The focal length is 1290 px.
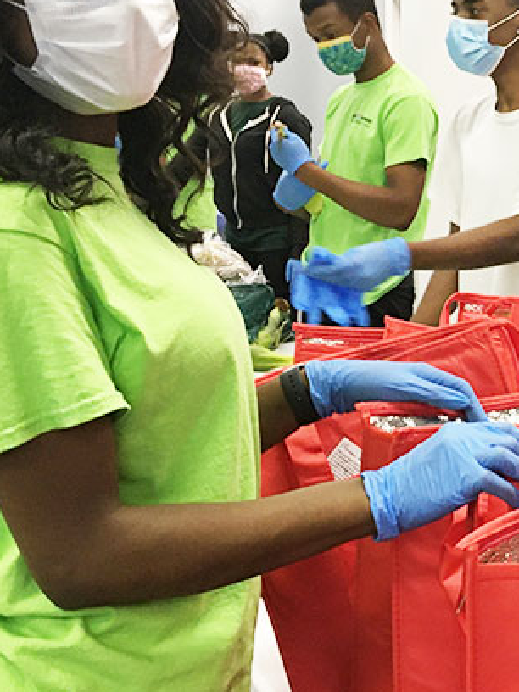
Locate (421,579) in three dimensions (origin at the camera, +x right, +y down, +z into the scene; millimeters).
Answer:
(136, 196, 1090)

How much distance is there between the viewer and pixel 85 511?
92 centimetres

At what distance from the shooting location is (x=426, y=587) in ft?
3.58

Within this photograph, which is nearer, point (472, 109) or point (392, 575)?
point (392, 575)

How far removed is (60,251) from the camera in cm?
93

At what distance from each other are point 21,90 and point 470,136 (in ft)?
5.63

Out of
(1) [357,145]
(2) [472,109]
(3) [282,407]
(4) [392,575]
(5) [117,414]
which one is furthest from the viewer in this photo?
(1) [357,145]

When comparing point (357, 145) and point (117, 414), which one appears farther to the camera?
point (357, 145)

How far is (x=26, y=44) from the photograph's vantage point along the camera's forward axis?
101 centimetres

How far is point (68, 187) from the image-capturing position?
95 centimetres

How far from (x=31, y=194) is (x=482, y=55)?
1904 millimetres

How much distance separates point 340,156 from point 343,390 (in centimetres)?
202

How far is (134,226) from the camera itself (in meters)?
1.03

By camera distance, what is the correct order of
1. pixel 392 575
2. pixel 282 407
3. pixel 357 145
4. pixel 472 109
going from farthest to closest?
pixel 357 145 > pixel 472 109 > pixel 282 407 > pixel 392 575

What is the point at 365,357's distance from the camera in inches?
59.5

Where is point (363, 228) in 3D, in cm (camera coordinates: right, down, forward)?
(26, -29, 317)

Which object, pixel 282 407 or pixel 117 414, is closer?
pixel 117 414

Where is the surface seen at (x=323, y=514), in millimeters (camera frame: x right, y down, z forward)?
(50, 132, 1015)

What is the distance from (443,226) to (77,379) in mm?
3299

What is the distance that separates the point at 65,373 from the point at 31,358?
0.03 meters

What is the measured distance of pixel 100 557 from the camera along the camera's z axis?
93cm

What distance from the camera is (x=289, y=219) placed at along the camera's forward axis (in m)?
4.74

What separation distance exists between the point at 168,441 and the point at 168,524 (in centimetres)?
7
